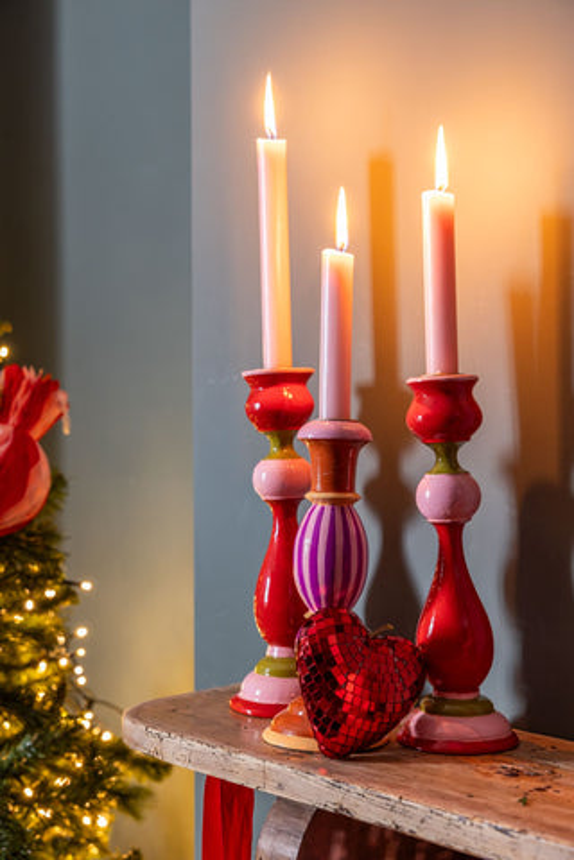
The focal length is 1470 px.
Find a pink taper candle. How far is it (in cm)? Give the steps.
Location: (275, 244)
Edge pixels: (268, 76), (278, 366)
Apparent size = √((278 − 268)² + (366 − 76)²) = 290 px
Actual size ≈ 23.1 cm
Depth = focal length × actual size / apparent size = 1470 × 23.1 / 290 = 117.1 cm
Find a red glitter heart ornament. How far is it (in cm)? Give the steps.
Location: (354, 681)
Edge pixels: (336, 610), (370, 746)
Apparent size = √((370 − 336)² + (746 − 610)²) = 140 px
Actual size ≈ 9.5 cm
Depth = focal length × actual size / apparent size = 1470 × 9.5 / 140 = 99.8 cm
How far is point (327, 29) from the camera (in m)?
1.269
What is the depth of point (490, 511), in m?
1.119
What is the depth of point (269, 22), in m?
1.336
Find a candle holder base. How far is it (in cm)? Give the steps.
Location: (458, 728)
Edge pixels: (402, 724), (512, 730)
Apparent size = √((512 − 402)² + (730 − 724)²) = 110 px
Actual size ≈ 7.6 cm
Depth = focal length × actual size / apparent size = 1470 × 7.6 / 110 = 101.6 cm
